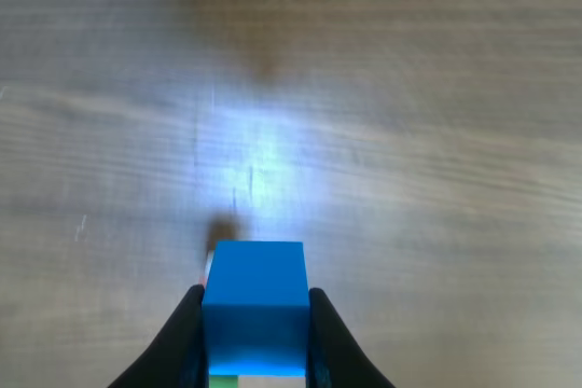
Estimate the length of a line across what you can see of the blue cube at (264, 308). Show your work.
Actual size: about 2.4 cm
Endpoints: (203, 308), (308, 308)
Size in pixels = 308 - 203 = 105 px
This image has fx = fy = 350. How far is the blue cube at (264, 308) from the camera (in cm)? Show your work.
Depth = focal length * actual size / size in pixels = 350 * 2.4 / 105 = 8.0 cm
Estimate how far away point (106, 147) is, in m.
0.214
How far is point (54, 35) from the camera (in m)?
0.191
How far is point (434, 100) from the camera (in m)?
0.211
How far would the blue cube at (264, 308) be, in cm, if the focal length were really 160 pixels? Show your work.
Depth = focal length * actual size / size in pixels = 160 * 2.4 / 105 = 3.7 cm
